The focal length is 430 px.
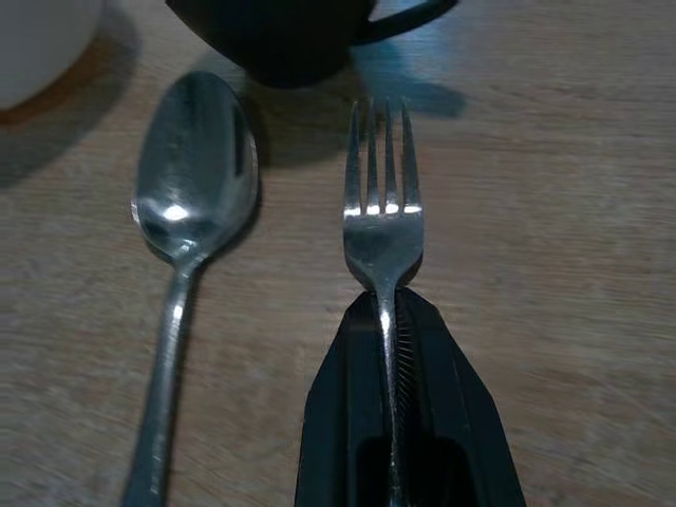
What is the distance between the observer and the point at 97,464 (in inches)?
3.88

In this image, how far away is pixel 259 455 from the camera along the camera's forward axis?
0.320 feet

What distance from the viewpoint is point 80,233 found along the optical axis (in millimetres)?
132

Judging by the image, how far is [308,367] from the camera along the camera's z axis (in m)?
0.108

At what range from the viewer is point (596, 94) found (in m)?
0.148

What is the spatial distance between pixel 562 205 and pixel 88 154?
0.155m

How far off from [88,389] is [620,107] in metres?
0.182

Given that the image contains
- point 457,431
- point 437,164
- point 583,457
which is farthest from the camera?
point 437,164

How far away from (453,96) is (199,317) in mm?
112

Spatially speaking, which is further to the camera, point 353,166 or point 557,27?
point 557,27

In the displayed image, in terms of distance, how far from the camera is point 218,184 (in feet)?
0.401

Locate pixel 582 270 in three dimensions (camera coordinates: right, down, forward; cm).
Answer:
(6.5, 0.6, 11.6)

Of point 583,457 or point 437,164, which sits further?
point 437,164

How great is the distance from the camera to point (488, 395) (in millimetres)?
73

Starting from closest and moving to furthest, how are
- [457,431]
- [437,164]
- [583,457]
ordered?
[457,431] → [583,457] → [437,164]

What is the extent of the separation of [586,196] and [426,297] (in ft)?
0.191

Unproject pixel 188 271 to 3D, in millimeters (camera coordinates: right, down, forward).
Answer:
(-40, 6, 116)

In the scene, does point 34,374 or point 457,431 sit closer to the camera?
point 457,431

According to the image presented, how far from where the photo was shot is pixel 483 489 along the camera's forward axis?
61 millimetres

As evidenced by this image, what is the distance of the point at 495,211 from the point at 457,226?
0.012 m

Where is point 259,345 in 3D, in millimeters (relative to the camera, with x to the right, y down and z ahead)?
(-20, 25, 110)

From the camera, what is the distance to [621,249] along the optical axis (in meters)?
0.117
